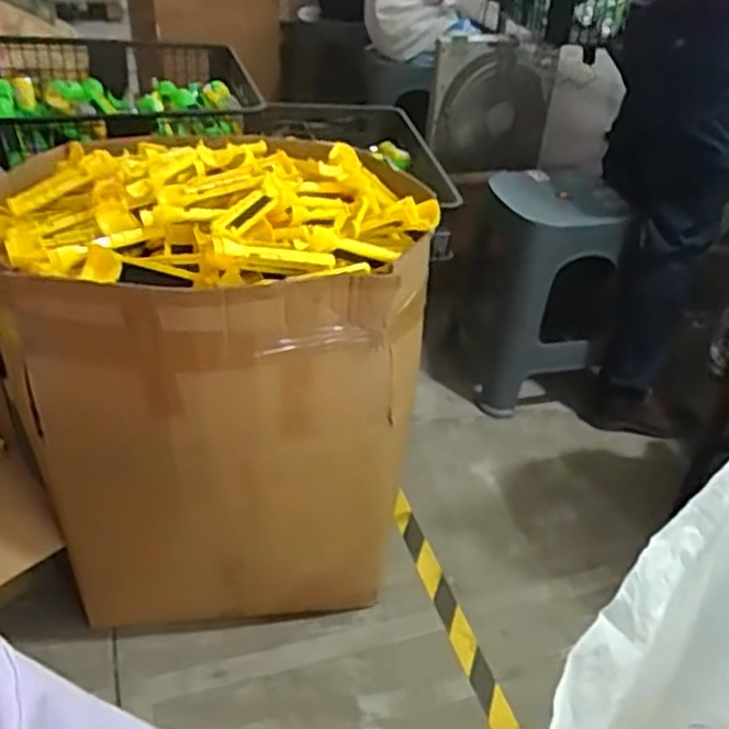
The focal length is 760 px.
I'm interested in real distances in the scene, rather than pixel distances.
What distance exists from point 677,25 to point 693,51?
0.069m

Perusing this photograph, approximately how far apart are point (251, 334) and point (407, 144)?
1216 millimetres

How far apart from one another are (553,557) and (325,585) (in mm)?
508

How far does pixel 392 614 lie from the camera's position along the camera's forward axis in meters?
1.374

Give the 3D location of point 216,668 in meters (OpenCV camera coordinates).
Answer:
(-0.254, 0.524, 1.274)

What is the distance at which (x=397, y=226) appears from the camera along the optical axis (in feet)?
3.706

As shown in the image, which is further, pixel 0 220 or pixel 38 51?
pixel 38 51

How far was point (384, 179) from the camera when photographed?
4.412ft

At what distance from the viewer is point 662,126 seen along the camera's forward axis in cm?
168.3

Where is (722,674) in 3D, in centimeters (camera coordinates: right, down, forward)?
(50.4, 43.6, 101.9)

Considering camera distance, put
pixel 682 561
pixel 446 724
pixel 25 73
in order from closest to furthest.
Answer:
pixel 682 561, pixel 446 724, pixel 25 73

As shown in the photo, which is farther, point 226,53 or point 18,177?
point 226,53

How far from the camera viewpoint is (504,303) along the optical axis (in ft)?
6.369

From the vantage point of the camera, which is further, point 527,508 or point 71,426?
point 527,508

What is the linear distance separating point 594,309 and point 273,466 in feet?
3.212

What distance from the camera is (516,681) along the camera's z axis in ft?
4.164

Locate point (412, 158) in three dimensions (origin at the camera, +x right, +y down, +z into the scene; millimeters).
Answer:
(129, -542, 2050)

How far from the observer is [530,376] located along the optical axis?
1.922 m

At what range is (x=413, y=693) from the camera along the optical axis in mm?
1246

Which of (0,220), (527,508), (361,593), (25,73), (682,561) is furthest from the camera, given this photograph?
(25,73)

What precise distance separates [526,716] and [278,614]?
0.469 meters

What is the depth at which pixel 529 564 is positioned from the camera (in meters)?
1.528

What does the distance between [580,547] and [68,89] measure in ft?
4.735
